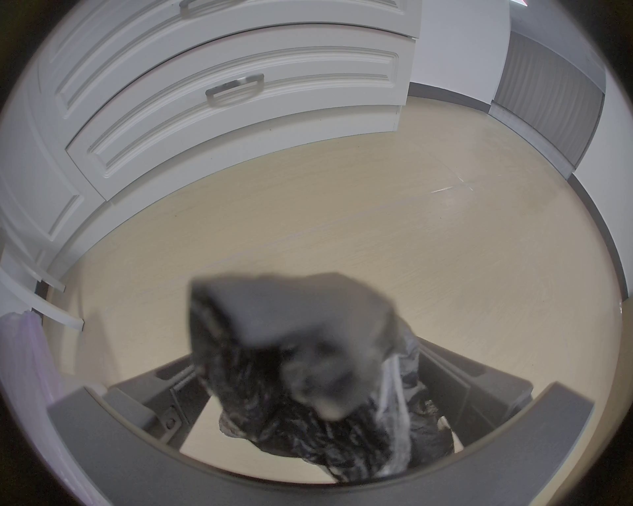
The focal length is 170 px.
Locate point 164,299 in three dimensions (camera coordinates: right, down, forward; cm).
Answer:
(-22.2, 6.6, 19.2)

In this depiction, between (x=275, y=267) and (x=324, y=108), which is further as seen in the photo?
(x=324, y=108)

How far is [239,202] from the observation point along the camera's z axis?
27.6cm

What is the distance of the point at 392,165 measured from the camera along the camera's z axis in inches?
12.19

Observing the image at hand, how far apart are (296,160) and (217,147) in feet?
0.58

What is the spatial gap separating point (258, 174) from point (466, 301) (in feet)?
1.33

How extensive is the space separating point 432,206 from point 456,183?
0.12 metres

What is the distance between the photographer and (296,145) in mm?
366

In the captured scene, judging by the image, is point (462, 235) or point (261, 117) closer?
point (462, 235)

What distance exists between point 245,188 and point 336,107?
27.1cm

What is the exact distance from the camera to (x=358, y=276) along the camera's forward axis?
19.6cm

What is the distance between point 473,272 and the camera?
185mm

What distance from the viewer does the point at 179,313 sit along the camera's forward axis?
18.2cm

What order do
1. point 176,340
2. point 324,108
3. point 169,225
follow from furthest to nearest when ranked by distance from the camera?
point 324,108 → point 169,225 → point 176,340

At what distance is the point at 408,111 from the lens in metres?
0.53

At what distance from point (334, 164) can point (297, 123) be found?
0.13 meters

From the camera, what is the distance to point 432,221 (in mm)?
231

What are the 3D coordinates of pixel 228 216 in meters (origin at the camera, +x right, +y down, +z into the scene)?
(-0.147, -0.061, 0.261)

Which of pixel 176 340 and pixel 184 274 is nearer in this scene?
pixel 176 340

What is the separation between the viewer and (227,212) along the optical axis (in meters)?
0.27

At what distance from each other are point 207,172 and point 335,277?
0.38 m

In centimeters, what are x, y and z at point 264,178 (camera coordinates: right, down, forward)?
(-10.0, -14.4, 30.6)

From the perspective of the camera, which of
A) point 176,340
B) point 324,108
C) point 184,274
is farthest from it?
point 324,108
